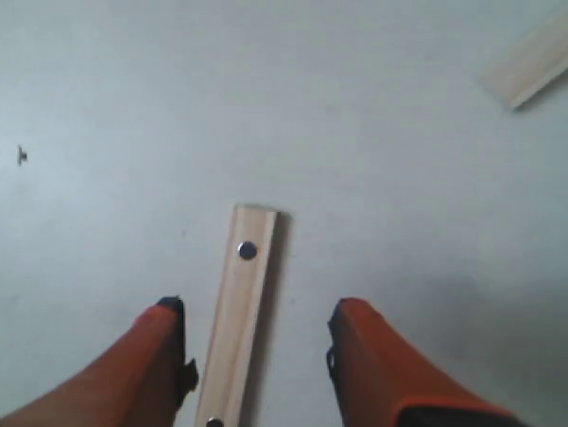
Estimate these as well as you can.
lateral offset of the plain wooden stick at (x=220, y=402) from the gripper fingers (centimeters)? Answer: Best guess: 1.6 cm to the left.
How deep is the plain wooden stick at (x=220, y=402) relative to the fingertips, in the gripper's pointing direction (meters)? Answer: 0.043 m ahead.
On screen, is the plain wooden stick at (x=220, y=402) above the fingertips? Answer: No.
